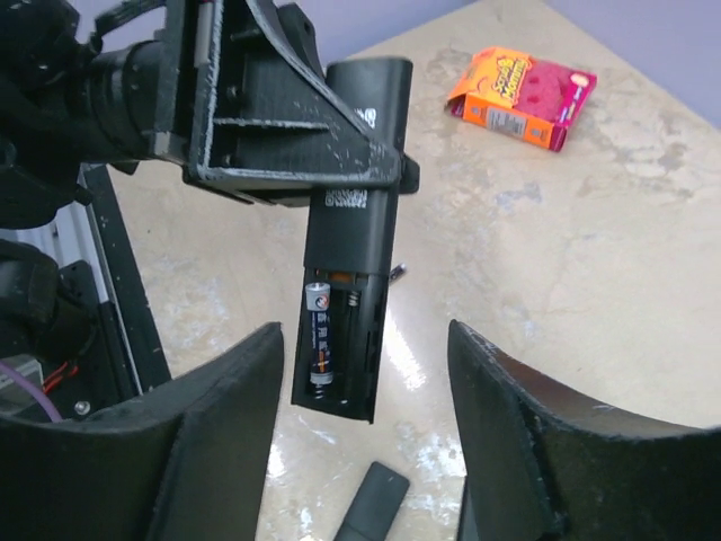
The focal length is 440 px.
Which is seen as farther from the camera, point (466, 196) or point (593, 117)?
point (593, 117)

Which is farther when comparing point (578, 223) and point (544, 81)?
point (544, 81)

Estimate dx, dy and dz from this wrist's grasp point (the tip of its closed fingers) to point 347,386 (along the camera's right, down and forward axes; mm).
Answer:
(-8, 26, 31)

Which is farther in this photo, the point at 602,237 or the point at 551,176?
the point at 551,176

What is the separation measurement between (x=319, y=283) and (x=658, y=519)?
0.480 ft

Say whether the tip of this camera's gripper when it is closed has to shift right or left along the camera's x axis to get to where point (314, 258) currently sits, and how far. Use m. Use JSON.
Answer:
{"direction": "left", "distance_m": 0.021}

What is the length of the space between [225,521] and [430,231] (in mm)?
444

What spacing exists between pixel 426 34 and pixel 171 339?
0.57m

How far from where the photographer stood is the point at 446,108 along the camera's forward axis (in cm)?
59.8

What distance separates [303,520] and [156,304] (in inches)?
11.22

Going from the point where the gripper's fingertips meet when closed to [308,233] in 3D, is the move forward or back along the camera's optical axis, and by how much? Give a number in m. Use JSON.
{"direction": "forward", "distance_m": 0.038}

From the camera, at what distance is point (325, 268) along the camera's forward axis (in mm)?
183

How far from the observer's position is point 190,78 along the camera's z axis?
18.7cm

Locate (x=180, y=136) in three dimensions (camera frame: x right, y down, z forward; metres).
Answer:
(-0.077, -0.057, 0.180)

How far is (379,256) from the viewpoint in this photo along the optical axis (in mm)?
177

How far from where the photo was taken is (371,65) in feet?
0.59

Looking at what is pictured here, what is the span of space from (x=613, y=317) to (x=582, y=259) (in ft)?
0.23

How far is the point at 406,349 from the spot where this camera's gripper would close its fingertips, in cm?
30.6

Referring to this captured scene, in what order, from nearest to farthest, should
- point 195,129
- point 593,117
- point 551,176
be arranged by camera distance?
point 195,129 → point 551,176 → point 593,117

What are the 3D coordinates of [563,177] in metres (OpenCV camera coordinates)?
(0.232, -0.119, 0.526)

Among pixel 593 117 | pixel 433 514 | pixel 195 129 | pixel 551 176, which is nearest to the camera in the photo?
pixel 195 129

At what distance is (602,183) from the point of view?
517 millimetres

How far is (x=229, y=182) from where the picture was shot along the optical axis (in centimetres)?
18.5

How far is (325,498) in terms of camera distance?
39.2 centimetres

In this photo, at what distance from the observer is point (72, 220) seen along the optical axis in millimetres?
576

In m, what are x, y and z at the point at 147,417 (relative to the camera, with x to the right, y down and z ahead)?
(-0.035, 0.022, 0.070)

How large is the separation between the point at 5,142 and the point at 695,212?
60.7 centimetres
